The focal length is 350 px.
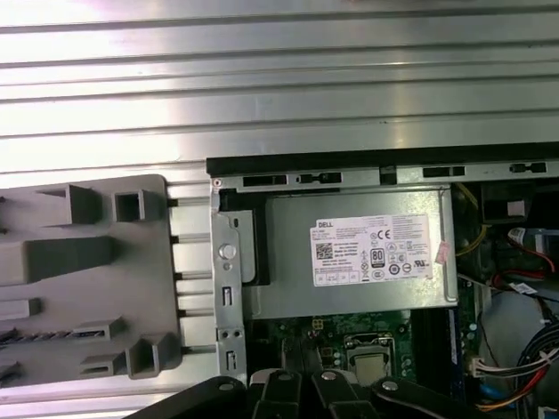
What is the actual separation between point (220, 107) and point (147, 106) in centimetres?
7.9

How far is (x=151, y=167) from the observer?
381 mm

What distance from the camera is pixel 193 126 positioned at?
1.259 feet

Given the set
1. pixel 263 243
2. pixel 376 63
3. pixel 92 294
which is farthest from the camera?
pixel 376 63

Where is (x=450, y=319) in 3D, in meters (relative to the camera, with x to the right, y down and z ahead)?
(0.171, 0.110, 0.348)

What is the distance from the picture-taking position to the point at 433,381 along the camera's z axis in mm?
361

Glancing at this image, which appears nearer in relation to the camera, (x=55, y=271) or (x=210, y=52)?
(x=55, y=271)

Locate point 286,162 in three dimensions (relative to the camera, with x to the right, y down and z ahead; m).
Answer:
(0.004, -0.029, 0.216)

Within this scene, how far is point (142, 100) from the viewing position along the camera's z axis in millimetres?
383

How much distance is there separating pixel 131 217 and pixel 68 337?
0.135m

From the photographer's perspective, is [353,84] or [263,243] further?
[353,84]

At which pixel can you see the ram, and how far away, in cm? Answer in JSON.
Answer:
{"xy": [48, 334], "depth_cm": 35.3}

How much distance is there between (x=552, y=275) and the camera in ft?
0.987

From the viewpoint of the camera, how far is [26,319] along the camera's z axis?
1.193 ft

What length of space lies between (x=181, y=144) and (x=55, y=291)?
0.668 ft

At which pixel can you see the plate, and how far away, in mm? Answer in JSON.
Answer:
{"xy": [84, 263], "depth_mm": 318}

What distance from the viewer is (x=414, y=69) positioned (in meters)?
0.393

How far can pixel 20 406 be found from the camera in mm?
364

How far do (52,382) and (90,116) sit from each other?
11.25 inches
